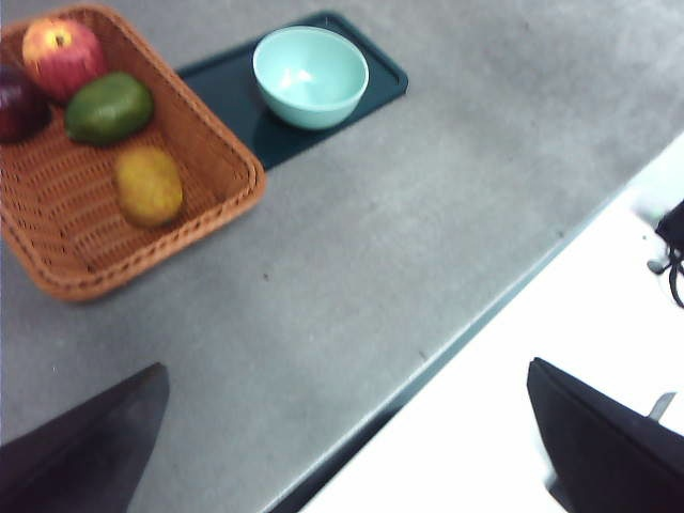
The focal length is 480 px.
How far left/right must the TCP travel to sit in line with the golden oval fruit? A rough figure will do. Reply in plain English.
17 cm left to line up with the golden oval fruit.
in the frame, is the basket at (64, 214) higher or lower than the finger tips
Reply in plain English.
In the frame, the basket at (64, 214) appears higher than the finger tips.
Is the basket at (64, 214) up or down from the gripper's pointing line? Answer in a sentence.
Shift down.
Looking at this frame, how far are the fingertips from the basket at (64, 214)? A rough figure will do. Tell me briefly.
approx 41 cm
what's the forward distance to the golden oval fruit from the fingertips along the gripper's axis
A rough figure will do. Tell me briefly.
Close to 30 cm.
